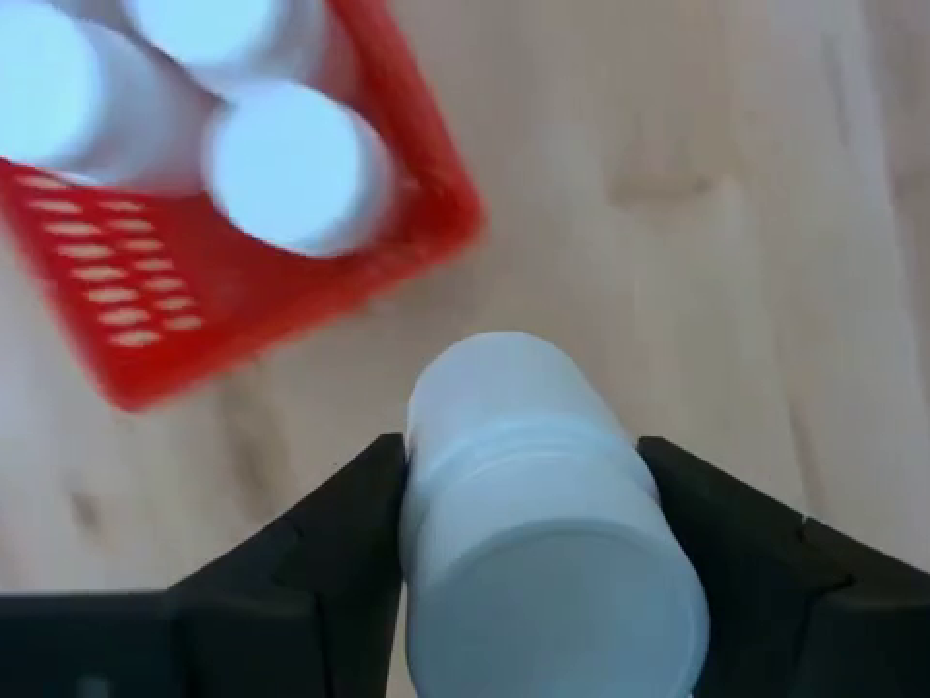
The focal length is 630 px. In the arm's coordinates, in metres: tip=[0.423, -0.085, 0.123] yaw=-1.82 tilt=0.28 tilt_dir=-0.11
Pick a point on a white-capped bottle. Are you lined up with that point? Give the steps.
White-capped bottle: pixel (299, 167)
Going straight down, the gripper lands at: (524, 465)
Error right in the picture ≈ -0.050 m
Error up in the picture ≈ 0.060 m
Picture right, in the arm's axes = (cos(yaw), sin(yaw)) = (cos(-1.82), sin(-1.82)) = (-0.247, -0.969)
Picture up, in the arm's axes = (-sin(yaw), cos(yaw)) = (0.969, -0.247)
Move = error right * picture right + error up * picture up = -0.050 * (-0.247, -0.969) + 0.060 * (0.969, -0.247) = (0.070, 0.034) m
Target = tip + move = (0.423, -0.085) + (0.070, 0.034) = (0.493, -0.051) m
Distance to move = sqrt(0.070^2 + 0.034^2) = 0.078 m
Lined up (within 0.02 m)? 0.078 >= 0.02, so no
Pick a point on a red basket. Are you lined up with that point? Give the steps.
Red basket: pixel (179, 297)
Going straight down, the gripper lands at: (524, 465)
Error right in the picture ≈ -0.107 m
Error up in the picture ≈ 0.032 m
Picture right, in the arm's axes = (cos(yaw), sin(yaw)) = (cos(-1.82), sin(-1.82)) = (-0.247, -0.969)
Picture up, in the arm's axes = (-sin(yaw), cos(yaw)) = (0.969, -0.247)
Move = error right * picture right + error up * picture up = -0.107 * (-0.247, -0.969) + 0.032 * (0.969, -0.247) = (0.057, 0.096) m
Target = tip + move = (0.423, -0.085) + (0.057, 0.096) = (0.480, 0.011) m
Distance to move = sqrt(0.057^2 + 0.096^2) = 0.112 m
Lined up (within 0.02 m)? 0.112 >= 0.02, so no
